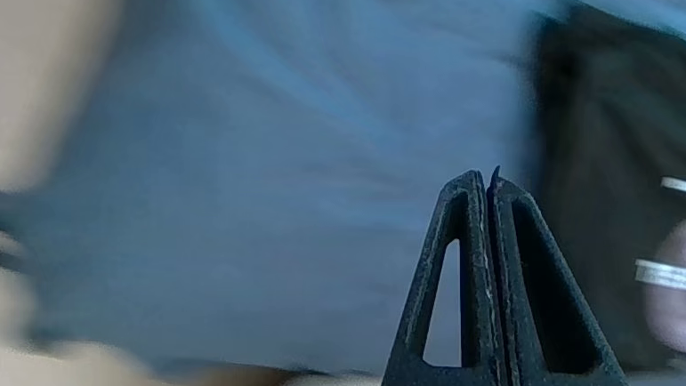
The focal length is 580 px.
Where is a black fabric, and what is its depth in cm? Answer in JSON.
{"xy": [632, 89], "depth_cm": 49.2}
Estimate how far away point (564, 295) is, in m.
0.096
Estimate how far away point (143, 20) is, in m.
0.368
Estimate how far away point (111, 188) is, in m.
0.354
